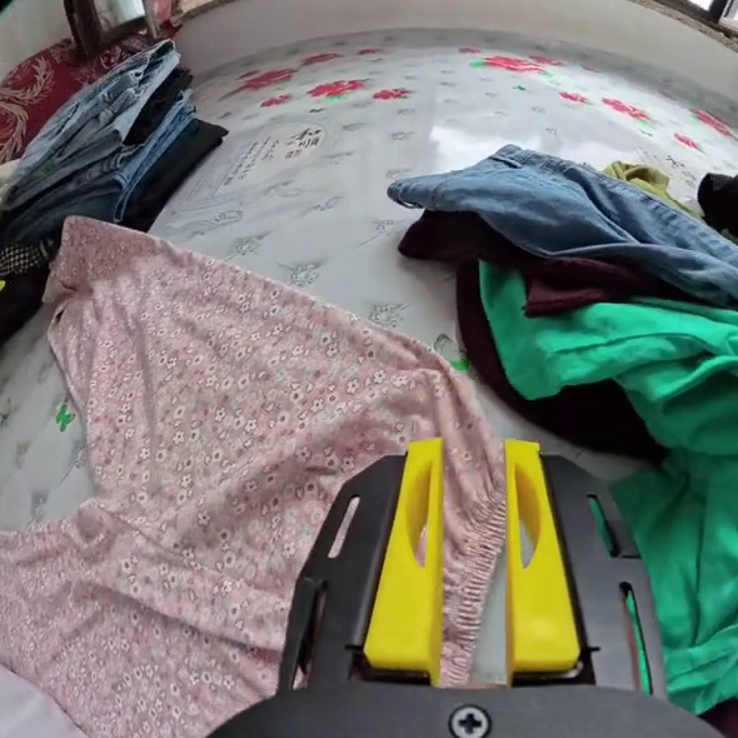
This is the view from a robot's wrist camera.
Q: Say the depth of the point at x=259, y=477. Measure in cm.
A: 32.3
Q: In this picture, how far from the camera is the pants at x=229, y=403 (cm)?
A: 37.5
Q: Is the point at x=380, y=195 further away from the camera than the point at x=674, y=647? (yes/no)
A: Yes
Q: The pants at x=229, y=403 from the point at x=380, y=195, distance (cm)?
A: 36.2
